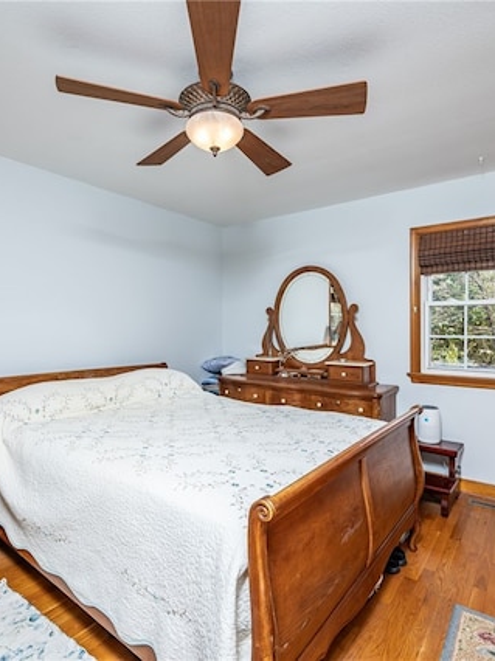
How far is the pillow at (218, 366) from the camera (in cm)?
432.0
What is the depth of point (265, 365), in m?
4.047
